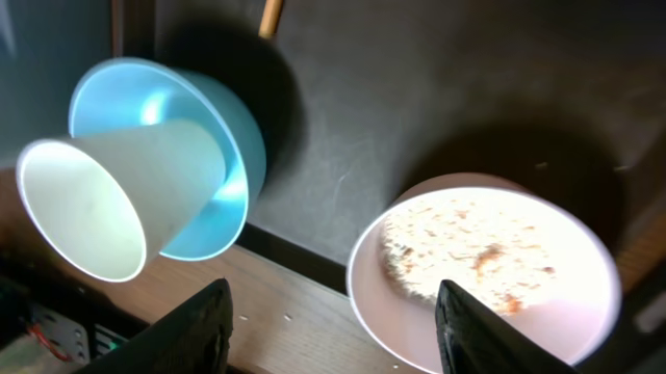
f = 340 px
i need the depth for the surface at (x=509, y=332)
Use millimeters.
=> 64
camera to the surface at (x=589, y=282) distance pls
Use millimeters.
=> 162
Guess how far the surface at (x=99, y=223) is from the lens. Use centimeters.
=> 18.0
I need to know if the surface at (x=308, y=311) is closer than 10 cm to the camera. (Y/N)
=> N
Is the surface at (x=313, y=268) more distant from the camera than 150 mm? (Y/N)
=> Y
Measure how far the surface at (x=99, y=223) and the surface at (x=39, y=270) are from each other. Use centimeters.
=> 28.4
